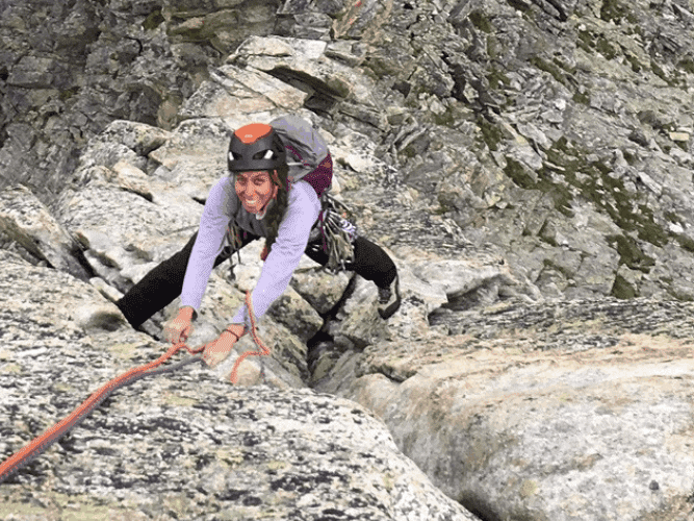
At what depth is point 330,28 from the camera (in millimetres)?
22209

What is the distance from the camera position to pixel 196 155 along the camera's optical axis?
1568cm

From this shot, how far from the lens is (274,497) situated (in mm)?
5842

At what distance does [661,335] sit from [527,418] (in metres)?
2.76

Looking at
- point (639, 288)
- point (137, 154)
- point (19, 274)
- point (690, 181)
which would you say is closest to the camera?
point (19, 274)

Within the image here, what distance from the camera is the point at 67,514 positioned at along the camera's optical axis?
539 centimetres

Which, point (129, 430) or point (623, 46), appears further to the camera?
point (623, 46)

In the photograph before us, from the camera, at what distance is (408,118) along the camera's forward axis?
65.4 feet

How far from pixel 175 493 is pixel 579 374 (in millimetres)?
4068

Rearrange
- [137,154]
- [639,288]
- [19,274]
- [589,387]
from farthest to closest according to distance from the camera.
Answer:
[639,288] → [137,154] → [19,274] → [589,387]

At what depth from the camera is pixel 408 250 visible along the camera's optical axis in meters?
13.5

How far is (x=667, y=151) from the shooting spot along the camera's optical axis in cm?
2491

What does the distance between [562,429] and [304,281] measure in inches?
195

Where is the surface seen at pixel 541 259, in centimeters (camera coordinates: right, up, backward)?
(359, 1, -1908)

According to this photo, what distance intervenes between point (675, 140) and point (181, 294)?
1923cm

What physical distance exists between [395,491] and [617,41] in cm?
2345

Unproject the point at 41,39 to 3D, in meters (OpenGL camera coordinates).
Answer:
(-11.43, 8.33, -34.81)

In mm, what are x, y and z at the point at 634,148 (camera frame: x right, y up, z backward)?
(6537, 2601, -23826)

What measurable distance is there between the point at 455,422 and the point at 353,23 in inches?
616

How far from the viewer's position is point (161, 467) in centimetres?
601

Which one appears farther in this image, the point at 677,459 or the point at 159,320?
the point at 159,320

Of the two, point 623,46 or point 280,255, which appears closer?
point 280,255

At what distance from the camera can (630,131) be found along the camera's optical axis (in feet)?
79.8
